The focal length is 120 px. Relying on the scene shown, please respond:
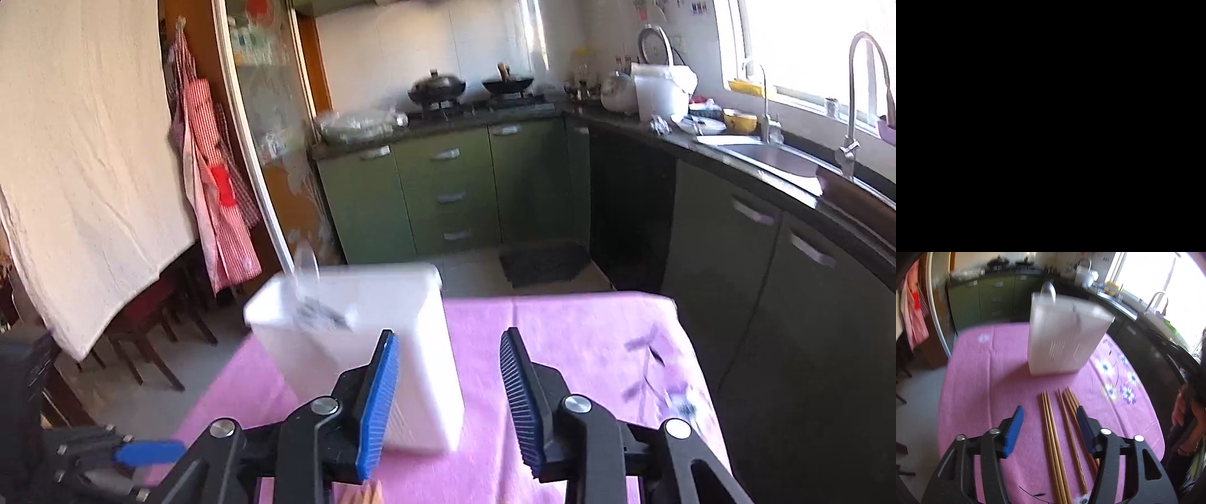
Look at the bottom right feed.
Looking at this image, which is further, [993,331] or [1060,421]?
[993,331]

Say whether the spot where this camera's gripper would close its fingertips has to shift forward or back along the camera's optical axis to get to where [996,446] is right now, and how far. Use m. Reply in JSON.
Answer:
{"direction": "back", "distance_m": 0.068}

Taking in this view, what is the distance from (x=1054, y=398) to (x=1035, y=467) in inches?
5.62

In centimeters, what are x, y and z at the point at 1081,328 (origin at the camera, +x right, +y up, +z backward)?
(5.2, 8.2, -17.8)

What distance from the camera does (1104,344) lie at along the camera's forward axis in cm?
41.3

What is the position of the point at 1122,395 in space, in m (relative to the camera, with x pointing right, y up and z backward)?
(0.205, -0.044, -0.289)

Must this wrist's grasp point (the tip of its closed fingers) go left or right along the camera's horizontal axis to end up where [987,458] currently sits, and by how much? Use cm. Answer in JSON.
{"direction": "left", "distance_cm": 3.3}

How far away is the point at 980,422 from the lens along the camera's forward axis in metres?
0.18

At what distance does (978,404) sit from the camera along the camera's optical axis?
0.20 metres

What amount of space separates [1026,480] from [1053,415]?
0.14 meters

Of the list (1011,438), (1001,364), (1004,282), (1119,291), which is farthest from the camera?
(1004,282)

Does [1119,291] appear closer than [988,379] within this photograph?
No

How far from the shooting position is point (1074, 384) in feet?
0.90

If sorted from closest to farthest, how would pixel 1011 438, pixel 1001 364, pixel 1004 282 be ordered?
1. pixel 1011 438
2. pixel 1001 364
3. pixel 1004 282

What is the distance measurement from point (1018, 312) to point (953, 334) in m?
0.99

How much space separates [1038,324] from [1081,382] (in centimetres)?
17.8

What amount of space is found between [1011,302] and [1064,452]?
5.756 ft

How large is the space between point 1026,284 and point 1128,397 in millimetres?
1688

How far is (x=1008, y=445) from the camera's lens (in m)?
0.07

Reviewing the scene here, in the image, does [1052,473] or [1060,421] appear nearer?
[1052,473]

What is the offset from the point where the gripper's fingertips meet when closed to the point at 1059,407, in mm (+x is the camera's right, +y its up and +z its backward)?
(20, -22, -104)

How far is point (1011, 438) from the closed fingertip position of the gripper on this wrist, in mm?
63

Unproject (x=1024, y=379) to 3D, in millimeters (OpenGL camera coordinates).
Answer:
(-54, -1, -255)

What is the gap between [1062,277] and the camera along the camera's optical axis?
3.518ft

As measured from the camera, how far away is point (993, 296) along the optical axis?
3.682 ft

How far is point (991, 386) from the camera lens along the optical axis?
0.749 feet

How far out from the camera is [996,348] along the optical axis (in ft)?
0.95
